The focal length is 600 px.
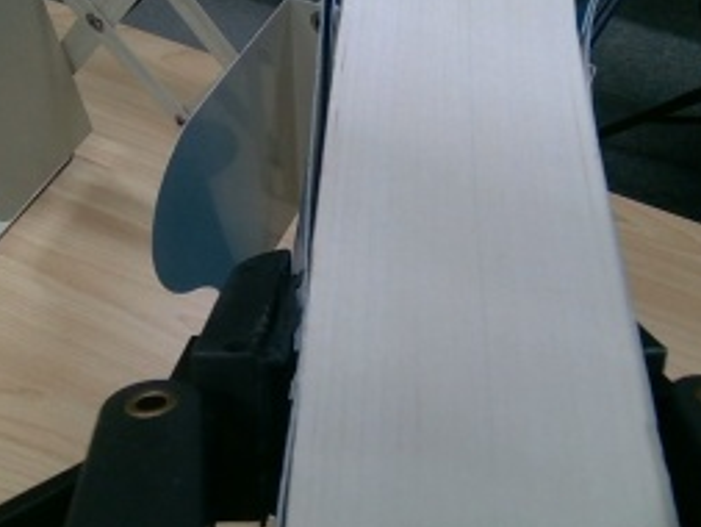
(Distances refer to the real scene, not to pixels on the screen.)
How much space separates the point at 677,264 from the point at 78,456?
339 millimetres

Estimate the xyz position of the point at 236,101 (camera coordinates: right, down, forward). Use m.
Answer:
(-0.040, -0.057, 0.209)

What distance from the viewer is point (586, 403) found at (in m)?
0.066

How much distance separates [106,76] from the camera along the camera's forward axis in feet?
1.287

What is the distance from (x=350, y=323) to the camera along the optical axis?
7.0cm

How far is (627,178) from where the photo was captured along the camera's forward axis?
4.173ft

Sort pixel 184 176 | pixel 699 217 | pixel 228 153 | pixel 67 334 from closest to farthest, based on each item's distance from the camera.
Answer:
pixel 184 176, pixel 228 153, pixel 67 334, pixel 699 217

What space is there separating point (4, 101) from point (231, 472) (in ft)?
0.852

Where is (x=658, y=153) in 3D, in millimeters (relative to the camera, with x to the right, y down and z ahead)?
(674, -241, 1314)

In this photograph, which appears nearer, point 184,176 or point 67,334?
point 184,176

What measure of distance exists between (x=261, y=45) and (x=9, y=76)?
13.5 centimetres

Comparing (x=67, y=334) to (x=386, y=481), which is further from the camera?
(x=67, y=334)

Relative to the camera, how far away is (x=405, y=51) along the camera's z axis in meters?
0.089

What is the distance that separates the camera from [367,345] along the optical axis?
6.9cm

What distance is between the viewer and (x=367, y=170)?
80mm

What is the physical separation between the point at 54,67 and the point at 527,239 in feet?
0.944

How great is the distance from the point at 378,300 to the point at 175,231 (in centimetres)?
14.8

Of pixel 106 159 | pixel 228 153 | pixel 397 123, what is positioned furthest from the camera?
pixel 106 159

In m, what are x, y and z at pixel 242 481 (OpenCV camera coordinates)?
(-0.013, 0.027, 0.075)

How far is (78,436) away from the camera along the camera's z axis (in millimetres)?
279

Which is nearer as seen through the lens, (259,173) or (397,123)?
(397,123)

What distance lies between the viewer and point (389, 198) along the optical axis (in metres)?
0.078

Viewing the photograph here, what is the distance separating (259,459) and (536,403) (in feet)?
0.111
